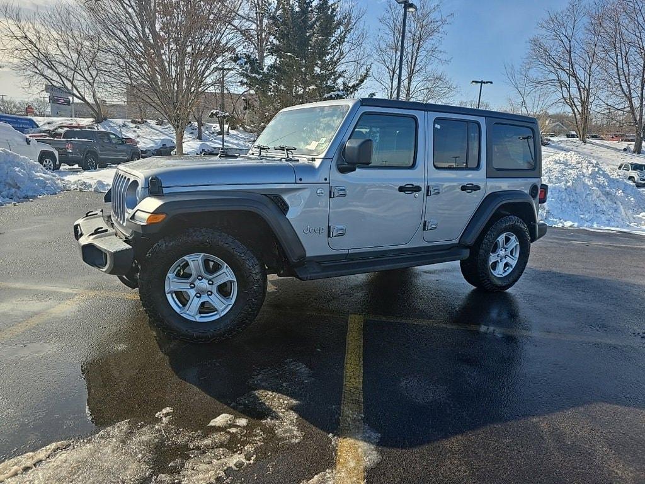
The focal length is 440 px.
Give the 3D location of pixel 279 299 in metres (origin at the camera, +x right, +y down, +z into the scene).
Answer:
(-0.47, 0.62, 4.80)

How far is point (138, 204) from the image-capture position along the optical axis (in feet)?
10.9

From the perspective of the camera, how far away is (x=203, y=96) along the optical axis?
65.7 feet

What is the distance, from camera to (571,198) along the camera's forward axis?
1252 centimetres

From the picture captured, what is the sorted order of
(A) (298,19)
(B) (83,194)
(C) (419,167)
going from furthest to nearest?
(A) (298,19) → (B) (83,194) → (C) (419,167)

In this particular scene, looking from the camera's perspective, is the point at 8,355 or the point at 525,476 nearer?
the point at 525,476

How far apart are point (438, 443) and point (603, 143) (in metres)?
54.4

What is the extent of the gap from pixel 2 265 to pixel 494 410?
5830mm

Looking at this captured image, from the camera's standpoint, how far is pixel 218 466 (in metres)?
2.23

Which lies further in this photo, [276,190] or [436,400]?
[276,190]

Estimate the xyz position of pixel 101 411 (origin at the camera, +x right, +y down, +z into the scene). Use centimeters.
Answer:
(-133, 102, 264)

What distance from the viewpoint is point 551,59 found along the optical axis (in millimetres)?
40125

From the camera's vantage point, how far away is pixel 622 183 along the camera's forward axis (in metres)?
13.6

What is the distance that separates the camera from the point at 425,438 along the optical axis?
2516mm

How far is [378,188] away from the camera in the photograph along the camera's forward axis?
13.6 ft

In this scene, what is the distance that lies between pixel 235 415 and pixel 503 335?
2.64 meters

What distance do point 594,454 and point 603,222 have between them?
36.4 ft

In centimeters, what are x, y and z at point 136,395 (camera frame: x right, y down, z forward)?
(-120, 99, 283)

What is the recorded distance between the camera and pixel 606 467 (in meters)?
2.35

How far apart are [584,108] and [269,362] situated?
156 feet

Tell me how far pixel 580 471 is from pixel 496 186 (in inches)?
134

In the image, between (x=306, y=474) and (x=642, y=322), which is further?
(x=642, y=322)

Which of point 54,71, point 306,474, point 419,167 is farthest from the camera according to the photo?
point 54,71
